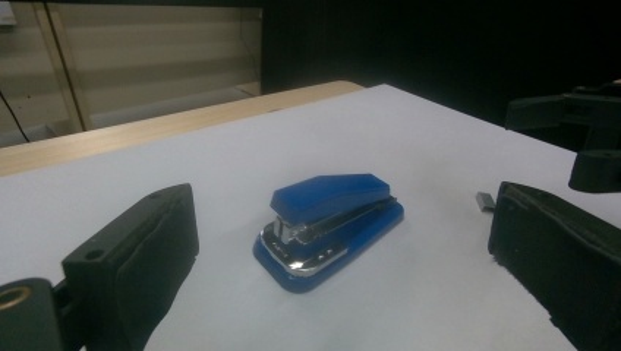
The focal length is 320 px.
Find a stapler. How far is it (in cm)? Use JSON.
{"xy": [337, 209], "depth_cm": 22.3}
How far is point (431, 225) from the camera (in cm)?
28.5
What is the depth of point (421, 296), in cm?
22.1
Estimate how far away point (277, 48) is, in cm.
145.1
